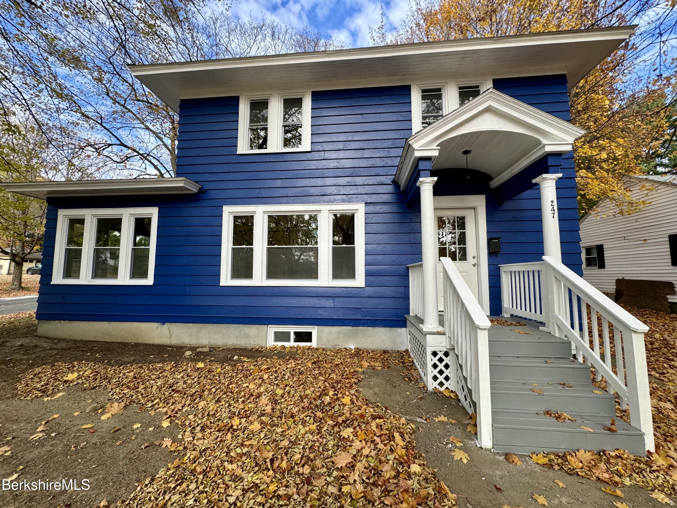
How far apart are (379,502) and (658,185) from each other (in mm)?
13622

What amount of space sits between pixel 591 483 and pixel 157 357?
555cm

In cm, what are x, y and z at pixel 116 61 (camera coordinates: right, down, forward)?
(-589, -509, 712)

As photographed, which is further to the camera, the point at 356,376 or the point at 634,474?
the point at 356,376

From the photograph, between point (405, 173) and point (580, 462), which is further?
point (405, 173)

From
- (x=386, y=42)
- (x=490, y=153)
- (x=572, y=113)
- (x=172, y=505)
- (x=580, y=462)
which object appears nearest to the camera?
(x=172, y=505)

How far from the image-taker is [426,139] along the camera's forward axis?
3629mm

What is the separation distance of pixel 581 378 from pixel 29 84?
1005cm

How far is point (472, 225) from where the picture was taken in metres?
4.94

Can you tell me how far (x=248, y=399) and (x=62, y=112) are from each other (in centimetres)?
809

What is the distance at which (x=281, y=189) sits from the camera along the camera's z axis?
5.31 metres

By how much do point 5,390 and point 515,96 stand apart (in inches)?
353

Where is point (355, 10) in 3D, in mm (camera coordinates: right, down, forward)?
(687, -9562, 10570)

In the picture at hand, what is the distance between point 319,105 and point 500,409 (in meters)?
5.61

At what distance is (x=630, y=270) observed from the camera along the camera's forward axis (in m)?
10.2

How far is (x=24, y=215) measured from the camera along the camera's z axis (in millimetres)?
12367

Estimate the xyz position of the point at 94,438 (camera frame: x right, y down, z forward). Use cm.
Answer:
(-228, 172, 251)

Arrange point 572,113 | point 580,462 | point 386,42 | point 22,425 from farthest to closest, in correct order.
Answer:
point 386,42, point 572,113, point 22,425, point 580,462

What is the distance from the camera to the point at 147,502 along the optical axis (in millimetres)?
1792

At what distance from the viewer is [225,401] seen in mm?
3062

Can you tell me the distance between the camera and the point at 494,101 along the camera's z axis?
3.53 meters

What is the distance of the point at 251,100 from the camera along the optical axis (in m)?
5.65

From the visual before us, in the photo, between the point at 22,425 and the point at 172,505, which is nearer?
the point at 172,505
